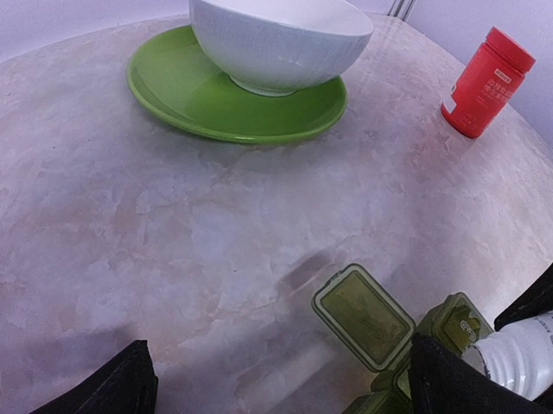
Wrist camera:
**With pixel x growing to the right, is the gripper's x-coordinate larger or smaller than the red cylindrical bottle at <496, 71>'s in the camera image?**
smaller

**After turning this image 90 degrees to the left, is the white bottle at <513, 357> in the bottom or top half?**
top

**Rotating the image by a half turn, which half holds the green plate at <174, 79>, left or right?**
right

